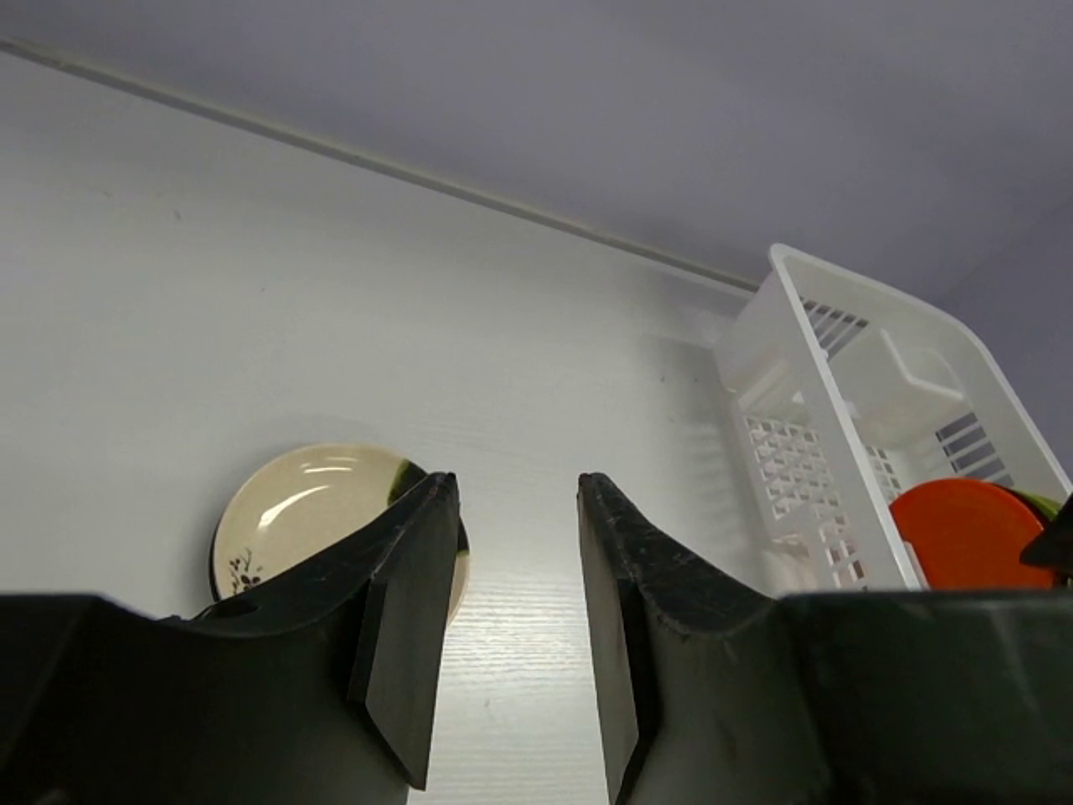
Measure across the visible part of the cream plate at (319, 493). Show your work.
Actual size: about 13.0 cm
Edges: (211, 552), (392, 453)
Apparent size = sqrt((392 - 211)^2 + (552 - 453)^2) = 206 px
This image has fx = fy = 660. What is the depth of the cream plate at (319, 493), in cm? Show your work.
Depth = focal length * actual size / apparent size = 660 * 13.0 / 206 = 41.7 cm
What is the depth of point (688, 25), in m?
0.621
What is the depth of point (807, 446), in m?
0.700
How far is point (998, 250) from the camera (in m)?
0.909
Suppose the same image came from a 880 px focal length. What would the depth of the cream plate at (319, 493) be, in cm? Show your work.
Depth = focal length * actual size / apparent size = 880 * 13.0 / 206 = 55.5 cm
